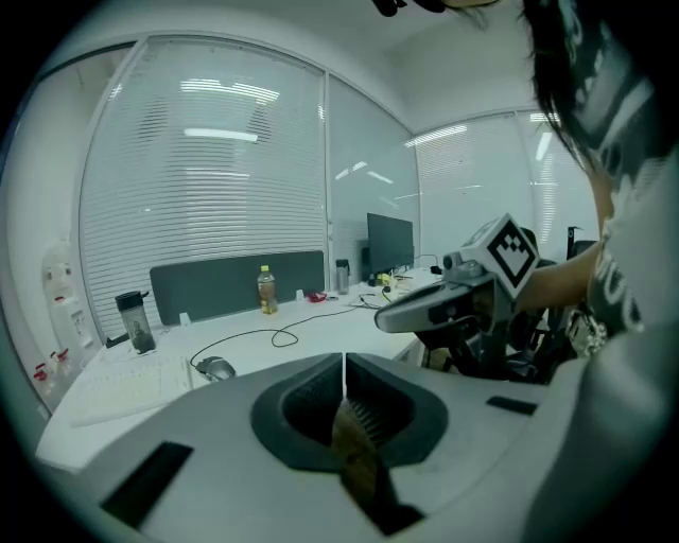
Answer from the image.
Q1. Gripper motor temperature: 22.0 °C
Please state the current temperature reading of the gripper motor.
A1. The gripper motor temperature is 22.0 °C.

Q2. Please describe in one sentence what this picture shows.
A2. A fisheye view from a gripper shows an office with white desks, a keyboard, bottles, a monitor and glass partitions with blinds, while a person is partly visible on the right beside a device bearing a black-and-white marker.

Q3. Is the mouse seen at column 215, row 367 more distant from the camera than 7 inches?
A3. Yes.

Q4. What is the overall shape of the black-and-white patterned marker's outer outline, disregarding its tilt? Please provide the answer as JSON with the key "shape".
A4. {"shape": "square"}

